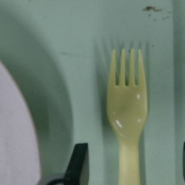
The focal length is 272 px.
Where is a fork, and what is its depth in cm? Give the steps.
Location: (127, 112)
Edges: (110, 124), (145, 124)
Apparent span = 145 - 110 = 35 px
Real span ~ 2.2 cm
Distance = focal length * real span / apparent span = 272 * 2.2 / 35 = 17.1 cm
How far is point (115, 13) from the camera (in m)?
0.169
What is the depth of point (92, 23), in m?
0.169
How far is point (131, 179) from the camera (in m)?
0.178
